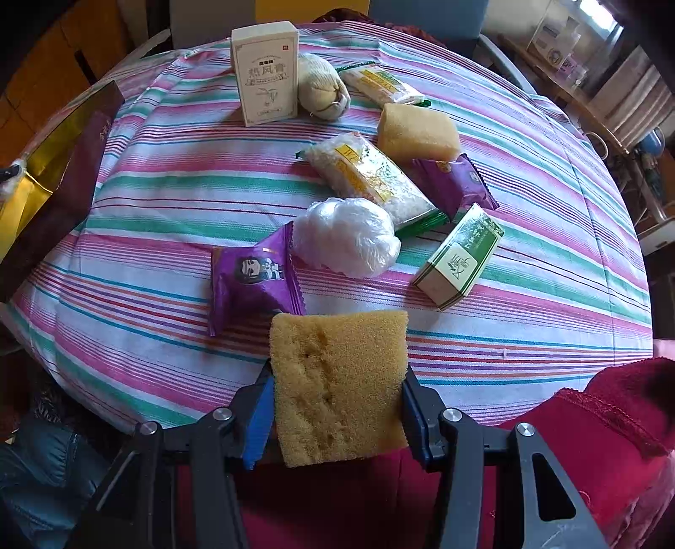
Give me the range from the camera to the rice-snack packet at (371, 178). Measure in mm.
It's 164 mm away.
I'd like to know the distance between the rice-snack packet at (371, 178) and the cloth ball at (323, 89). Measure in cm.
The distance is about 10.5 cm.
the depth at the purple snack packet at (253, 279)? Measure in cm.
It's roughly 12.9 cm from the lens.
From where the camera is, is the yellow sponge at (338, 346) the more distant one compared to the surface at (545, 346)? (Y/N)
N
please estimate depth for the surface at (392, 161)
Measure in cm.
17.2 cm.
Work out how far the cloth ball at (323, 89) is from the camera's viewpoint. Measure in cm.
That's 17.3 cm.
